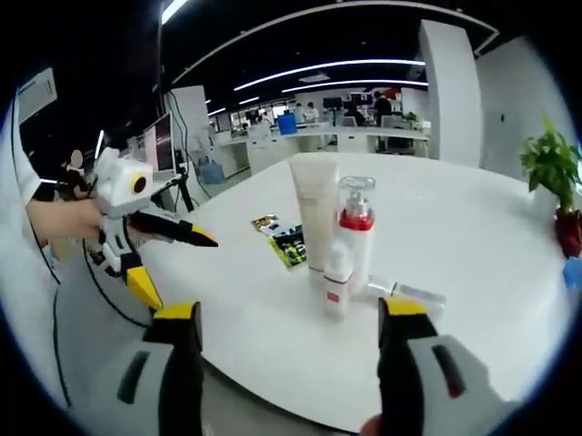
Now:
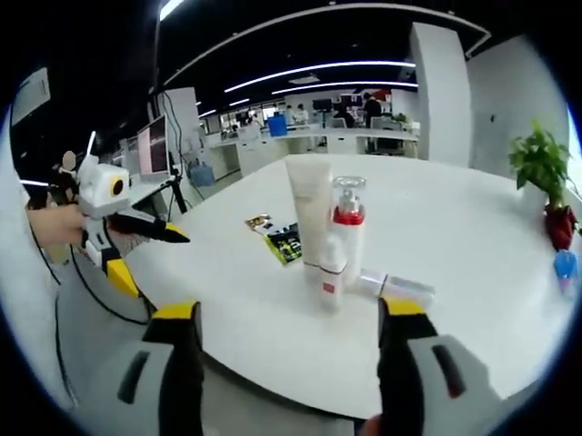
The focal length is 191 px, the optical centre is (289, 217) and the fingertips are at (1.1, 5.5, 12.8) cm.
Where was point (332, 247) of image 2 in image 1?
[337, 254]
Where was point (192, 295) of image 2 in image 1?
[196, 297]
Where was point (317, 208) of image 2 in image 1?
[323, 210]
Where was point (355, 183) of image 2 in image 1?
[362, 185]
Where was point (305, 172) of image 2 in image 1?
[310, 171]
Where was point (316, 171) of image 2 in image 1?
[322, 171]
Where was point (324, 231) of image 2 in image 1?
[330, 234]
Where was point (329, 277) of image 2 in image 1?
[334, 286]
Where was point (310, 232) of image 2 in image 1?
[315, 234]
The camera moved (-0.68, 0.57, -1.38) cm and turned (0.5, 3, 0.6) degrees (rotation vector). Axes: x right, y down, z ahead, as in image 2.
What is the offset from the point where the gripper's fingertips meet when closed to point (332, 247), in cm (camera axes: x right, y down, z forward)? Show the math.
Same point in image 1: (337, 254)
Lens distortion: small
Corrected for the turn = (337, 254) rotated by (-0.5, -3, -0.6) degrees = (327, 255)
Parallax in y = 255 - 247 = 8 px, too small to triangulate
Estimated depth ≈ 19.7 cm
Right of the camera = (x - centre x) * depth / focal length = (332 - 289) * 19.7 / 191 = 4.4 cm
Down from the camera = (y - centre y) * depth / focal length = (247 - 217) * 19.7 / 191 = 3.1 cm
From the fingertips = (right, down, depth) - fingertips = (4.4, 3.1, 19.7) - (1.1, 5.5, 12.8) = (3.3, -2.4, 6.9) cm
Is that point where the fingertips would close? no
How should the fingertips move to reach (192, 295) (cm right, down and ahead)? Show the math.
Same point in image 1: (196, 297)
Lens distortion: too large to triangulate
Estimated depth ≈ 28.9 cm
Right of the camera ≈ -17.4 cm
Down from the camera ≈ 14.1 cm
From the fingertips = (right, down, depth) - fingertips = (-17.4, 14.1, 28.9) - (1.1, 5.5, 12.8) = (-18.5, 8.6, 16.1) cm
Is that point where the fingertips would close? no
